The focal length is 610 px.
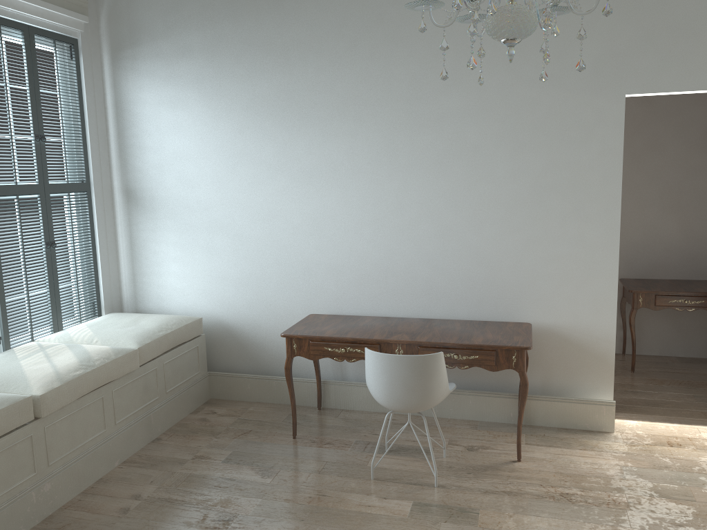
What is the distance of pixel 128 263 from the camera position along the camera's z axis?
4.58 meters

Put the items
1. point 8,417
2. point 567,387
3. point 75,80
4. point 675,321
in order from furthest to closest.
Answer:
1. point 675,321
2. point 75,80
3. point 567,387
4. point 8,417

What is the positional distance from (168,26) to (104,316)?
6.74 feet

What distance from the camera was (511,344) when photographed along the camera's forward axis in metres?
3.29

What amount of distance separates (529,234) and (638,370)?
6.18ft

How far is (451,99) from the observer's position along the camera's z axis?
3.77 metres

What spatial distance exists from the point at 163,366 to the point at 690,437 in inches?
127

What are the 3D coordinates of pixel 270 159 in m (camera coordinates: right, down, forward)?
(-0.56, -0.71, 4.15)

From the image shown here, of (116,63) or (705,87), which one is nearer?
(705,87)

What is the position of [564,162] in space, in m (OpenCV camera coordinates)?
(1.26, -0.61, 3.65)

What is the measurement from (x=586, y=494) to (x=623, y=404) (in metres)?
1.33

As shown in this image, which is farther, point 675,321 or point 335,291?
point 675,321

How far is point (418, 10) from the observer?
193 cm

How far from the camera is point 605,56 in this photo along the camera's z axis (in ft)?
11.5

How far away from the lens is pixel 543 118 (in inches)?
143

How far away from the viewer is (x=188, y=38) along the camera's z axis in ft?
13.7

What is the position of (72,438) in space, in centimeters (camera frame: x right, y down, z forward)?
(-143, 88, 311)

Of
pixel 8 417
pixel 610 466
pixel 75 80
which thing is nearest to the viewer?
pixel 8 417

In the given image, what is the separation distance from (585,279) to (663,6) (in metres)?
1.58

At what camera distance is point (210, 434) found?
3.84 metres

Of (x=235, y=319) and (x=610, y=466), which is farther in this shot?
(x=235, y=319)

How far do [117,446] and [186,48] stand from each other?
2618 millimetres

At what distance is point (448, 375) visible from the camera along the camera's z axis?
4.04m
